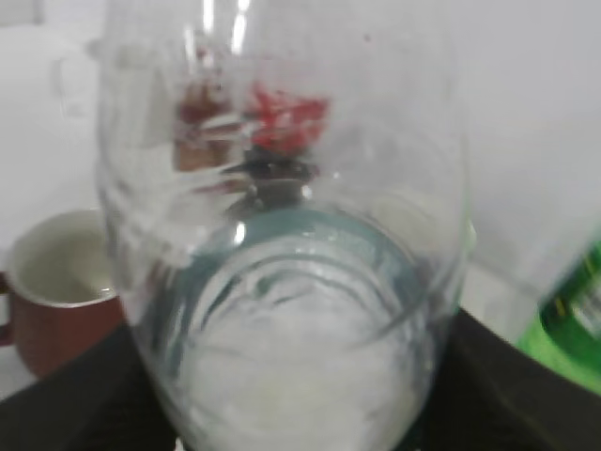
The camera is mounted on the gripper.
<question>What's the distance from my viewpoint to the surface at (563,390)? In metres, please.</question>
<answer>Around 0.068 metres.</answer>
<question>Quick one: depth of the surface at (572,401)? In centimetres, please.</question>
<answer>6.4 centimetres, roughly.</answer>
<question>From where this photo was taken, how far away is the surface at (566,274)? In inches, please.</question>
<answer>It's about 9.2 inches away.</answer>
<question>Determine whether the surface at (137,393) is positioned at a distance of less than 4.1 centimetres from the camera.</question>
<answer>no</answer>
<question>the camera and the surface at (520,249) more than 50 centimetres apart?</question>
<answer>no</answer>
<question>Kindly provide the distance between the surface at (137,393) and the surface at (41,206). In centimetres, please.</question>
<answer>~35.5 centimetres</answer>
